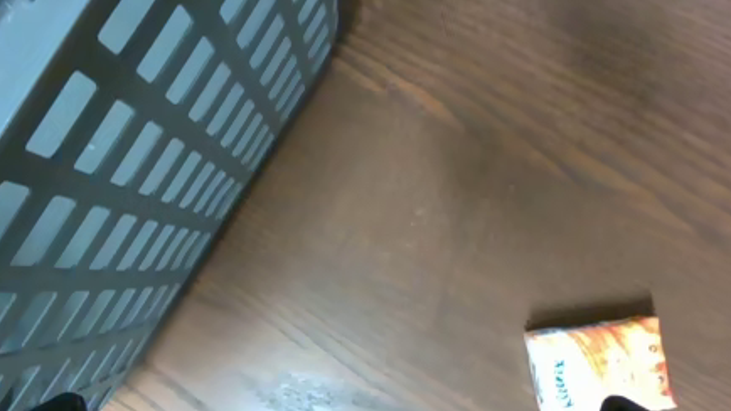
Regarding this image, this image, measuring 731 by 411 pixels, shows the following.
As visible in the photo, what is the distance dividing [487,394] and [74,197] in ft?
0.903

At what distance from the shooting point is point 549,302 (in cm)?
35.7

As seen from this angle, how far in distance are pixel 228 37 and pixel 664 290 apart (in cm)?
30.3

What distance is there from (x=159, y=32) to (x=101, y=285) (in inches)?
5.09

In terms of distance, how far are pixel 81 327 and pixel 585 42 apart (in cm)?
35.5

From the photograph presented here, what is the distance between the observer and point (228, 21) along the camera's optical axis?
0.698 feet

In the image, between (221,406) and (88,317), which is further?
(221,406)

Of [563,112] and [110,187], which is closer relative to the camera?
[110,187]

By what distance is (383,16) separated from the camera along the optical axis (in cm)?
39.9

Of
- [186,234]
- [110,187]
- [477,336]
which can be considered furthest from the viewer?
[477,336]

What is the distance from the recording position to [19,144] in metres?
0.130

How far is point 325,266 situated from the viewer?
37.3 cm

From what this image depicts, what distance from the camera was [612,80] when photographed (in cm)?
37.8

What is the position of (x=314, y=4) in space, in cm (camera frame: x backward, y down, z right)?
(-28.8, -10.4, -2.7)

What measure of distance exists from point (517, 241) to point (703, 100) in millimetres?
151

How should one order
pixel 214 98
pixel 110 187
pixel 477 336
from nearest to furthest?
pixel 110 187, pixel 214 98, pixel 477 336

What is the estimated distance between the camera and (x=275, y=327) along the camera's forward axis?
0.369m

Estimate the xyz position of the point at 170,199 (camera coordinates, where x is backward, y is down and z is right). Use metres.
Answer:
(-0.256, -0.003, -0.093)

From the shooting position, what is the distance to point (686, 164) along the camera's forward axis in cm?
36.4

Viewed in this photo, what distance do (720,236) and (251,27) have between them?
1.026 feet

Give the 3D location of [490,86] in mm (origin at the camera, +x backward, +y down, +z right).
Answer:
(-384, -81, 85)

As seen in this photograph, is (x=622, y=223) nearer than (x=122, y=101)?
No

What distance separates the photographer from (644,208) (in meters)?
0.362
